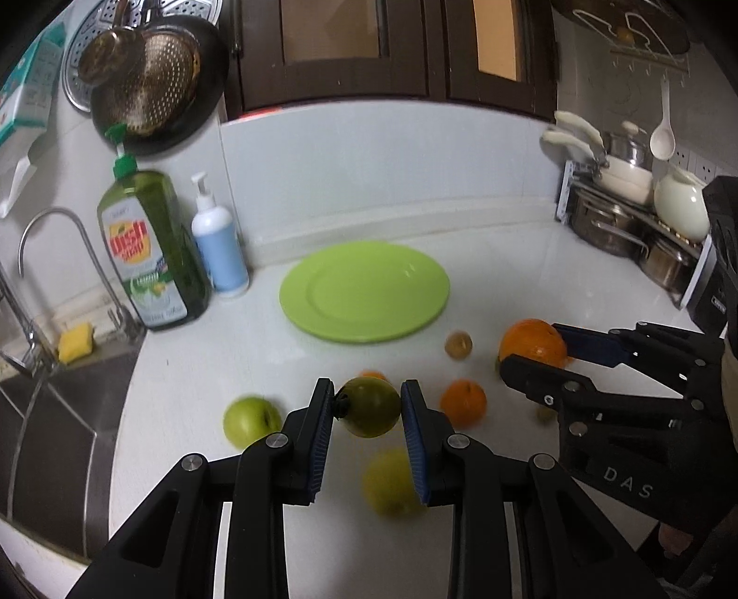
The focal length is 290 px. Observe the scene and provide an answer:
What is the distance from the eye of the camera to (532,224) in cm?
58.4

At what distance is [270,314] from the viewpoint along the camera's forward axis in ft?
1.187

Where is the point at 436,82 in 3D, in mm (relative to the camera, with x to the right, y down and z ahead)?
(131, -428, 433)

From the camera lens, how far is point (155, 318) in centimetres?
32.3

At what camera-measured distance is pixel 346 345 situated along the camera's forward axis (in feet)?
1.021

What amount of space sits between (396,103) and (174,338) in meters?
0.490

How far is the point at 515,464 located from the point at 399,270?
0.359m

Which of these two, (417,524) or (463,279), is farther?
(463,279)

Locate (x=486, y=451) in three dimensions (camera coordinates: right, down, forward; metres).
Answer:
(0.034, 0.043, 0.070)

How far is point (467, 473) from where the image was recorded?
62mm

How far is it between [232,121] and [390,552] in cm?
53.1

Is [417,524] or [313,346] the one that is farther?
[313,346]

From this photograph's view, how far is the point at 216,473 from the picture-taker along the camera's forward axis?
0.064 metres

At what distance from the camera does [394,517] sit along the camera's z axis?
163 millimetres

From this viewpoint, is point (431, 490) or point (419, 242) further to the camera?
point (419, 242)

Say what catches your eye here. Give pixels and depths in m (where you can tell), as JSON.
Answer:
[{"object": "large yellow-green fruit", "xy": [389, 481], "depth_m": 0.151}, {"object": "dish soap bottle", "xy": [146, 250], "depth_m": 0.272}, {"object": "white pump bottle", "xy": [219, 245], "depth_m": 0.341}, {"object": "green apple", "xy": [251, 420], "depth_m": 0.189}, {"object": "sink", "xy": [48, 418]}, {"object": "small brown fruit", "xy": [458, 344], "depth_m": 0.273}]

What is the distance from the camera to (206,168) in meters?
0.354

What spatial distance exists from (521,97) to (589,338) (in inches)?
26.02
